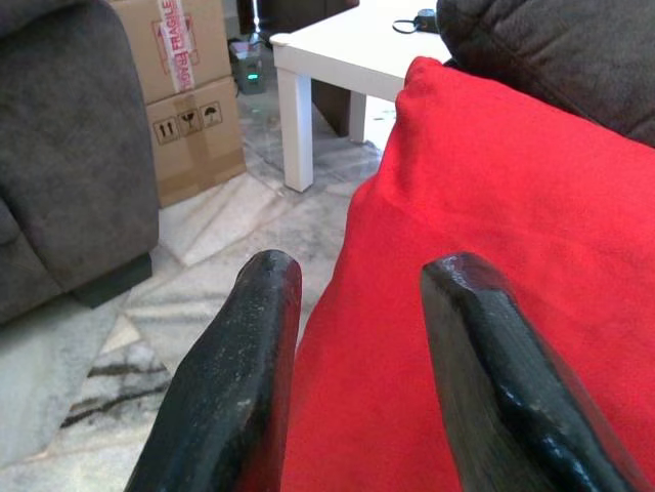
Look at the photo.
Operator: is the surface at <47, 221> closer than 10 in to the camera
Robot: No
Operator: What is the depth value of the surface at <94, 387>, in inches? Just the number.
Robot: 24.8
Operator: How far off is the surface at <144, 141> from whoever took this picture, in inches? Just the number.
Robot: 24.1
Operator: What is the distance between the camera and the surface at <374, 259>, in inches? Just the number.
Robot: 11.5
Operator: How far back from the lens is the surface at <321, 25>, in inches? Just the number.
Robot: 32.5
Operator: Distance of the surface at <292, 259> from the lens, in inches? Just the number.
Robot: 3.9
